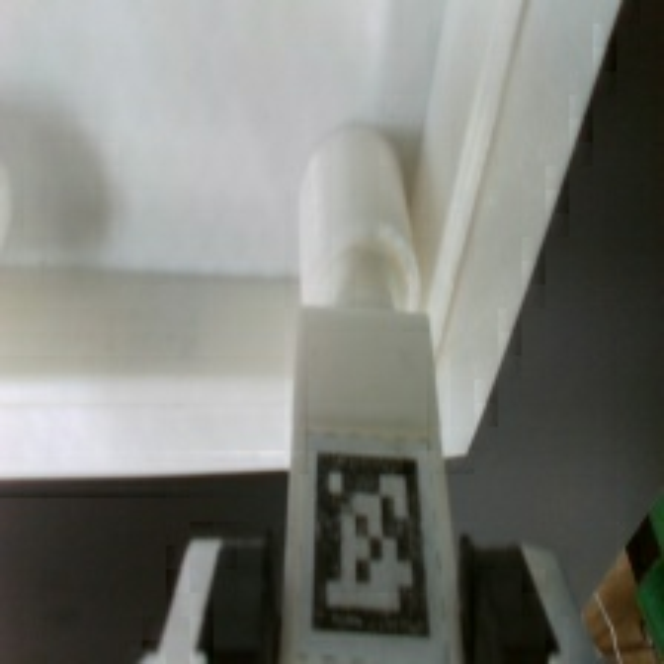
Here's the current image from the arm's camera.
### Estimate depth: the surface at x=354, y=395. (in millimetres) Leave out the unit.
84

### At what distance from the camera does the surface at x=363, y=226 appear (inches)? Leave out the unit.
4.8

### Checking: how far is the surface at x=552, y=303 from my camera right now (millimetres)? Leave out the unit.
182

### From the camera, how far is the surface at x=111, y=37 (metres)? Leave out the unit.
0.120

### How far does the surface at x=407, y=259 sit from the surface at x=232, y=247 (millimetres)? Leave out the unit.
59

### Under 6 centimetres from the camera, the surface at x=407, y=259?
No.

